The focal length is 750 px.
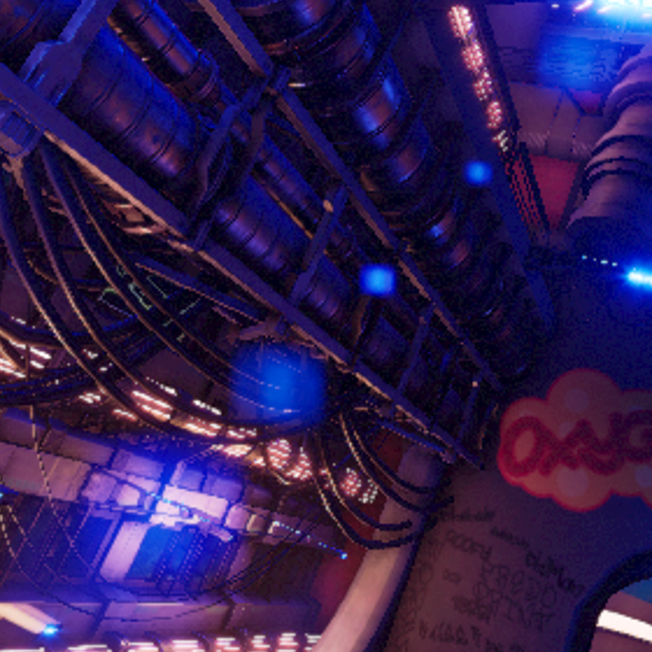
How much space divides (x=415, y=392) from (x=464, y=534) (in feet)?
23.5

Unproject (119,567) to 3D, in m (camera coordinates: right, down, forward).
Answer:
(-4.02, 4.74, 16.94)

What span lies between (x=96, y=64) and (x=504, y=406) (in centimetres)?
1794

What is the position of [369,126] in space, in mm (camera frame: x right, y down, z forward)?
(665, -2941, 10612)

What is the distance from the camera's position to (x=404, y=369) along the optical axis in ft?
49.5

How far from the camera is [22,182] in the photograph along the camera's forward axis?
8.12 meters

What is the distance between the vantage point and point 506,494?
2182 cm

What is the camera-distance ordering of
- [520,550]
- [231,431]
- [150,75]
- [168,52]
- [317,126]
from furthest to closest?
[520,550] > [231,431] > [317,126] > [168,52] > [150,75]

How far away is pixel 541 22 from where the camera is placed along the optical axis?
37.7 metres

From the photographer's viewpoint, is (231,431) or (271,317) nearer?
(271,317)

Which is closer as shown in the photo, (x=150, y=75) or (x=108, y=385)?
(x=150, y=75)

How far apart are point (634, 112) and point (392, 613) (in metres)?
15.9

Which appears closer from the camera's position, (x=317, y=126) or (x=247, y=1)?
(x=247, y=1)

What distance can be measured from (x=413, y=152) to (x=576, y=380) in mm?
12809

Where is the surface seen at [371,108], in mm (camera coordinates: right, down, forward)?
(679, -3135, 10317)

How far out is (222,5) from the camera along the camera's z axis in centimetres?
783

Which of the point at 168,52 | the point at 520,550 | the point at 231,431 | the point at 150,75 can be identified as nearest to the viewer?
the point at 150,75

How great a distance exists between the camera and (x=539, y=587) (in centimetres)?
2073

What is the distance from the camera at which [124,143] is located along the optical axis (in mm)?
7828

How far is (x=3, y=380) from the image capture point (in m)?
12.5

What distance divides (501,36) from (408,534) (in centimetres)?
2383

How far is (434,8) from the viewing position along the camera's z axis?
9716mm

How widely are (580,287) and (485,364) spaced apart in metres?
5.37
